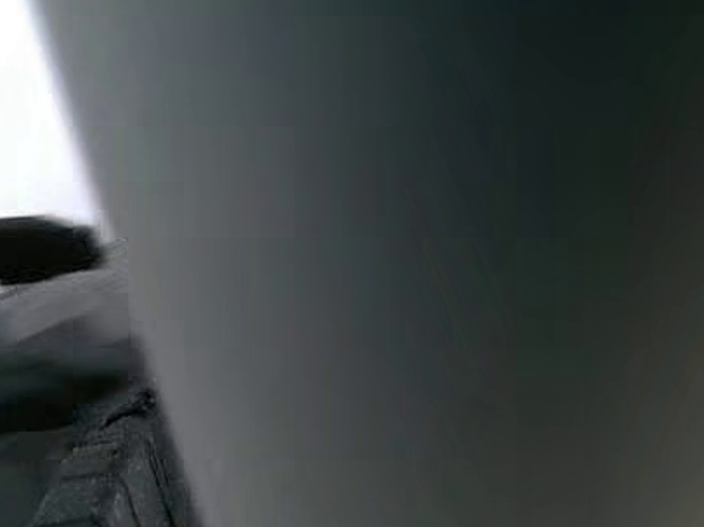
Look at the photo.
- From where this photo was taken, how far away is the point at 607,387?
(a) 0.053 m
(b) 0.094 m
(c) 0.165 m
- a
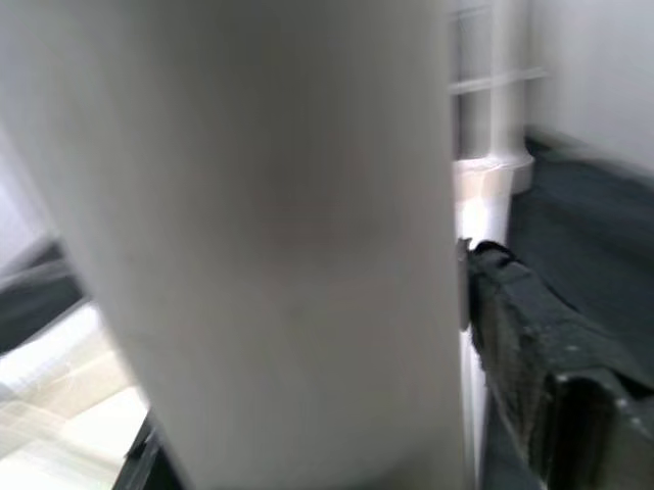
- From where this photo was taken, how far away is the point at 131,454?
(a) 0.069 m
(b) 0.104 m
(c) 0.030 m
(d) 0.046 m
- a
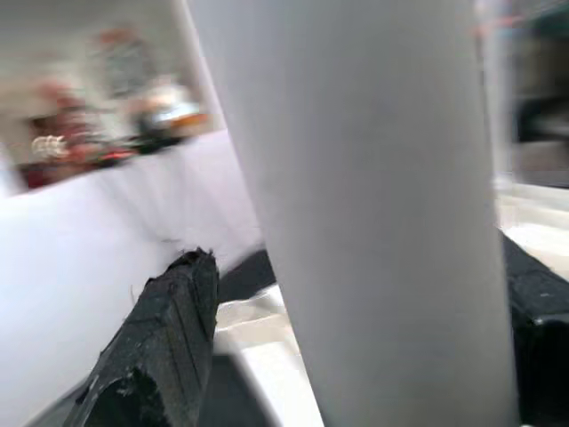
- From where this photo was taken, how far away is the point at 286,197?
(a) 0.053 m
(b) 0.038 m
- a
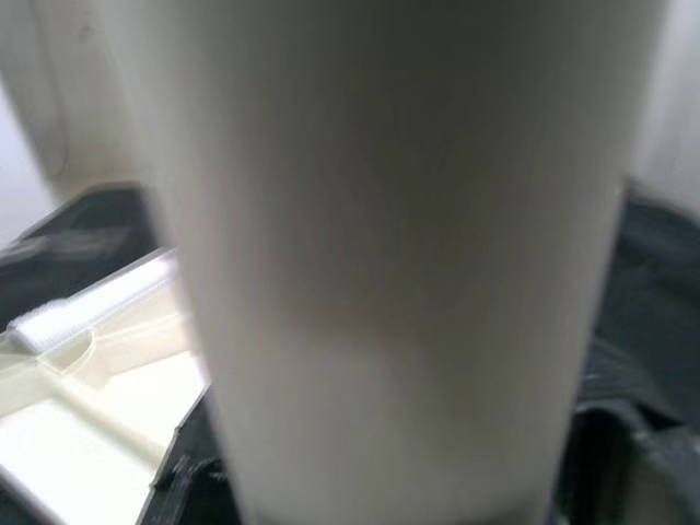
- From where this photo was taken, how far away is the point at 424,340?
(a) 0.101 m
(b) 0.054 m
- b
